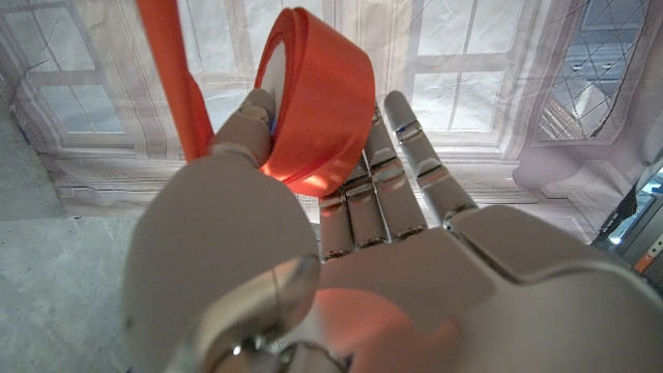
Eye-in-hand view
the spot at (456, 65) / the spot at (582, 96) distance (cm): 26.0
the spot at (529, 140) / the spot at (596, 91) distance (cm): 12.6
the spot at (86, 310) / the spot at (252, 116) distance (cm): 120.7
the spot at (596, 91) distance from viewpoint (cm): 45.4
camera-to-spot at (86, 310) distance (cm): 84.2
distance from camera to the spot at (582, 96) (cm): 46.0
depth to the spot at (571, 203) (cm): 56.1
